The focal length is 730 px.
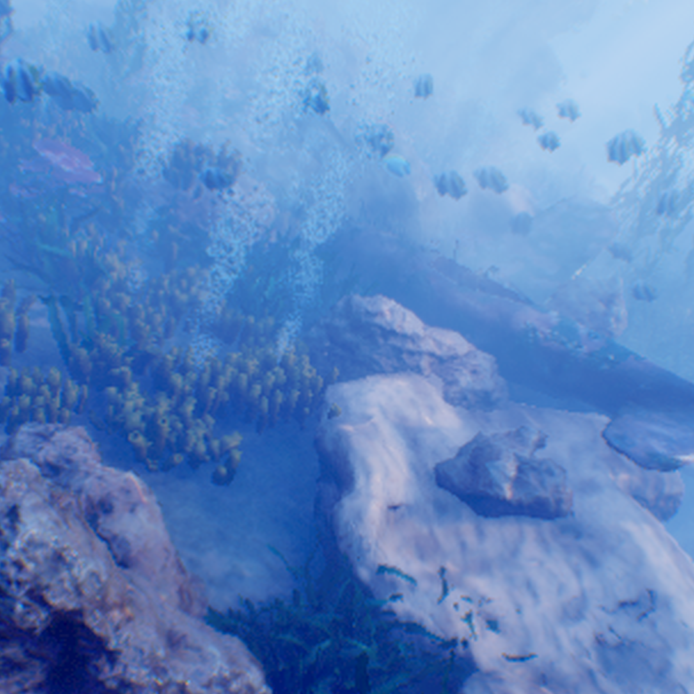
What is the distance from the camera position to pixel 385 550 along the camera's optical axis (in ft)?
25.9

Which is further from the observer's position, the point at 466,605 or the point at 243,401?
the point at 243,401

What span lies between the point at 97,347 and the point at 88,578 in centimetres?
525

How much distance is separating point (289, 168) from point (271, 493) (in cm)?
1230

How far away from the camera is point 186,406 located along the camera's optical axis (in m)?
9.02

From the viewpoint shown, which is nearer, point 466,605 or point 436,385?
point 466,605

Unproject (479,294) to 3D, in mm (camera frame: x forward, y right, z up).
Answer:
(12806, 2336, 893)

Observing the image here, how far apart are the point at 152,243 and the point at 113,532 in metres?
7.97

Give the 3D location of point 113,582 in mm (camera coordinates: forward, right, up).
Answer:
(4990, -1595, -1626)

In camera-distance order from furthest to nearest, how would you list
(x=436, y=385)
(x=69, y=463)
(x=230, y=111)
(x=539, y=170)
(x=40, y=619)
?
(x=539, y=170) → (x=230, y=111) → (x=436, y=385) → (x=69, y=463) → (x=40, y=619)

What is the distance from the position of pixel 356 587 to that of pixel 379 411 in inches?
122

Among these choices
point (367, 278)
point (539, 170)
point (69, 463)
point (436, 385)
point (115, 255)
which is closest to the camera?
point (69, 463)

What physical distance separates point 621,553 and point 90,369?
7149 mm

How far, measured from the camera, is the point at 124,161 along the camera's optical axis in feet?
47.4

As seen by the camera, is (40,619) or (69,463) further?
(69,463)

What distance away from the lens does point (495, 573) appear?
27.6 ft

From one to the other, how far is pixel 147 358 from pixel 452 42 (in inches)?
1279

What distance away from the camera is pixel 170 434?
8.85 metres

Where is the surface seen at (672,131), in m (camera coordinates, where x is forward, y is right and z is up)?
(20.90, 9.26, 6.07)

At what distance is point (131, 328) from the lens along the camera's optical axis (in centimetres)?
1058

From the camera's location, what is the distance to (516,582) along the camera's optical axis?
8374 millimetres

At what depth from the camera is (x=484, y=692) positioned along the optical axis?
6.22 m

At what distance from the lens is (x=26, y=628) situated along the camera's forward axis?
4.48 metres
